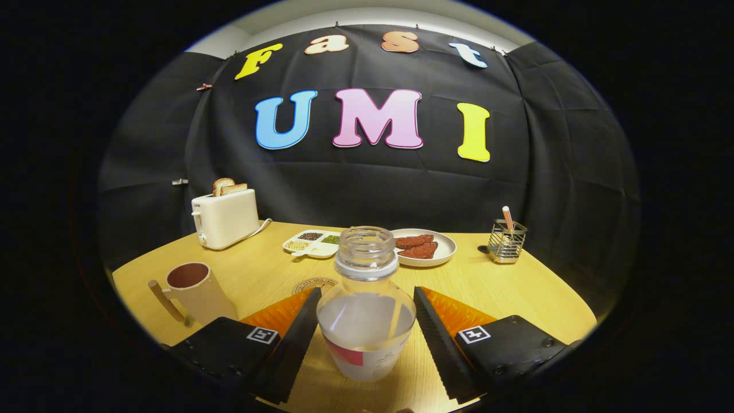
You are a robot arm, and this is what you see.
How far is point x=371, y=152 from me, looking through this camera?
approximately 66.6 cm

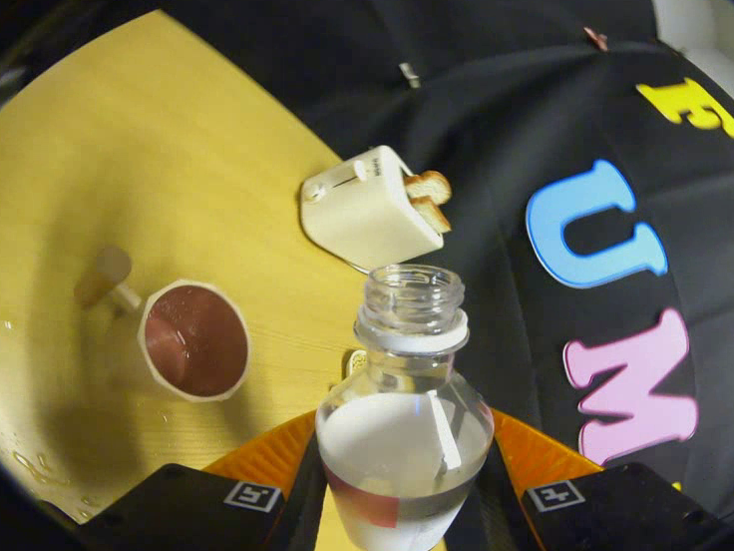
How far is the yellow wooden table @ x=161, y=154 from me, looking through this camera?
approximately 30.0 cm

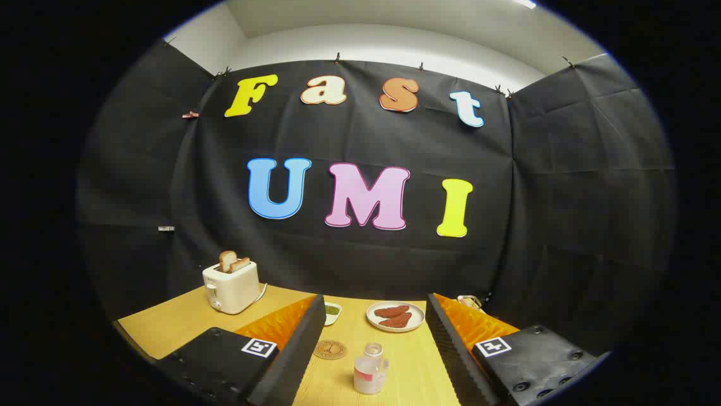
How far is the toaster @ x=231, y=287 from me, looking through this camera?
approximately 49.9 cm

